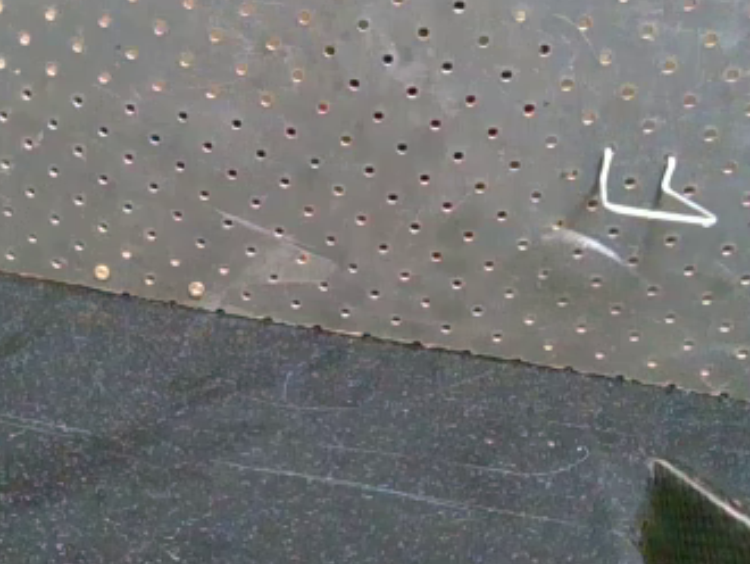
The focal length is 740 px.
> Hey, is the hook at x=705, y=217 within 40 centimeters of your fingertips right now? Yes or no?
yes
> Estimate depth: the pegboard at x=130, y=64. Tell me briefly.
From the lens, the pegboard is about 34 centimeters away.
> For alignment with the pegboard, would you move the gripper left or right? Tell me briefly.
Measured against the claw, the pegboard lies left.
